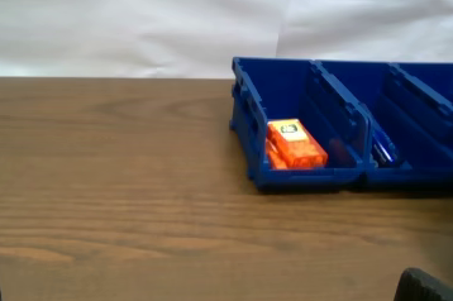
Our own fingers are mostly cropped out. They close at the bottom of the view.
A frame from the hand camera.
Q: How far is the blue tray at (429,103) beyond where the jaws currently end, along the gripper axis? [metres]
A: About 0.340 metres
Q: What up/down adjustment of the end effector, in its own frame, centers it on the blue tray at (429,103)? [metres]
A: Down by 0.081 metres
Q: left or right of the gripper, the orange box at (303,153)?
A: Right
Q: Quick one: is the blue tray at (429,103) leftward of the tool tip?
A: No
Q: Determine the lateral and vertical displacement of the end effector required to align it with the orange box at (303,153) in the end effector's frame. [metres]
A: Right by 0.089 metres, down by 0.109 metres
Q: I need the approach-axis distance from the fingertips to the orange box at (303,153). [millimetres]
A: About 274 millimetres
